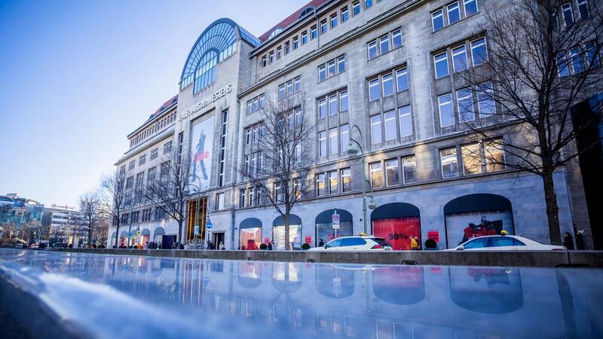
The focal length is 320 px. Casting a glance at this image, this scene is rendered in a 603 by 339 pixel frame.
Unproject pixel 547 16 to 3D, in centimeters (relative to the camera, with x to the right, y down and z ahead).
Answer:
(968, -603, 1271)

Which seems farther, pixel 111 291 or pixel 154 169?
pixel 154 169

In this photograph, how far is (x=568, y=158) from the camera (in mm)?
13445

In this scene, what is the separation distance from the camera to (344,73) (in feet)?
107

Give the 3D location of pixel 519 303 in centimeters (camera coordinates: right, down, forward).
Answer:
(81, 50, 120)

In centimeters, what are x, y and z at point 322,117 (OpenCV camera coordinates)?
(222, -533, 3334)

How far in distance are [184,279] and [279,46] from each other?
45305mm

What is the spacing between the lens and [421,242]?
79.6 feet

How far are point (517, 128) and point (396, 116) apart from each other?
904 cm

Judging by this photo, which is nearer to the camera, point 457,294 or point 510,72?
point 457,294

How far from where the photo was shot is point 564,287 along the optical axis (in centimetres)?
147

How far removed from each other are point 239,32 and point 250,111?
44.0ft

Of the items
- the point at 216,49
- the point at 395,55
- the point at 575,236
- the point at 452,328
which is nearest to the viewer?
the point at 452,328

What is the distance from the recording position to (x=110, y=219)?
67.1 meters

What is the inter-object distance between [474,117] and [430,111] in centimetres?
399

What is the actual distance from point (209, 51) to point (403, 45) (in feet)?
120

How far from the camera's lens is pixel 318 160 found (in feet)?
106

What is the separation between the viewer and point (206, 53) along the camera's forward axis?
54938 mm

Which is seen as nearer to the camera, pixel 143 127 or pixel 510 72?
pixel 510 72

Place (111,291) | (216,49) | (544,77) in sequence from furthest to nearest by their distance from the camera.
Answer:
(216,49), (544,77), (111,291)

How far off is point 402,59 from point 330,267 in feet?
93.5

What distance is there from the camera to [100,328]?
713 millimetres

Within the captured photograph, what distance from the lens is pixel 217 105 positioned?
4859cm
